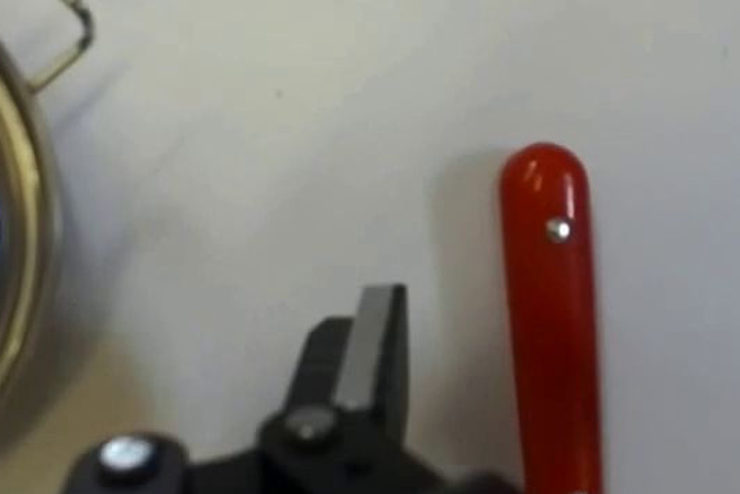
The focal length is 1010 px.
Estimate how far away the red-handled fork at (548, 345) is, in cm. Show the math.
Real size ≈ 1.7 cm
Opposite edges: (511, 349), (596, 342)
Size in the image = √((596 − 511)² + (349 − 342)²) = 85 px
Distance = focal length × real size / size in the image = 1010 × 1.7 / 85 = 20.2 cm
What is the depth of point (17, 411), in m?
0.188
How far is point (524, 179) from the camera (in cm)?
19.6
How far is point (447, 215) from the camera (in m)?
0.204
